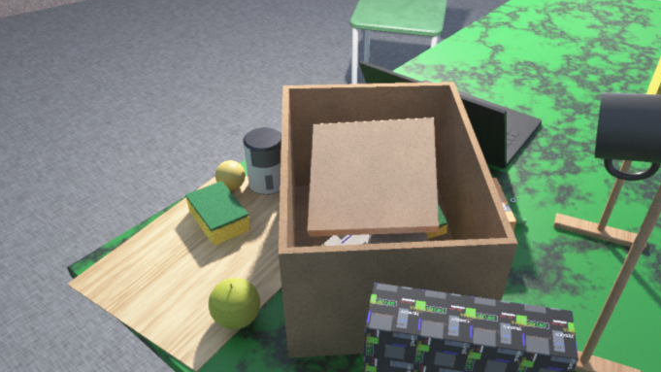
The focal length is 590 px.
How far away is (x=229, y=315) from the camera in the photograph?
86.0 centimetres

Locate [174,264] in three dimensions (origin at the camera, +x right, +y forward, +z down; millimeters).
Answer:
(-262, 1008, 133)

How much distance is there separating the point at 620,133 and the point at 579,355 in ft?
1.205

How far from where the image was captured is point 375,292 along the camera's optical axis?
608mm

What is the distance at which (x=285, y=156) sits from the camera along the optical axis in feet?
2.875

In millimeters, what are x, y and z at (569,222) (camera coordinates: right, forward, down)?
(437, 1061, 67)

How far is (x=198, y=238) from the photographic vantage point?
1.056 m

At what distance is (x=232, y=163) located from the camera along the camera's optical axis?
1.129m

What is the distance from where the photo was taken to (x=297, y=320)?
2.658 feet

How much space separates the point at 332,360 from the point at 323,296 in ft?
0.444

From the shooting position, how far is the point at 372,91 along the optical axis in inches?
40.77

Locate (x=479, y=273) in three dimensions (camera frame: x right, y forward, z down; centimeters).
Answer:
(19.5, 76.7, 11.5)

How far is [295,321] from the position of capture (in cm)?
81.3

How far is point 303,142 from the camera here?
1.098 metres
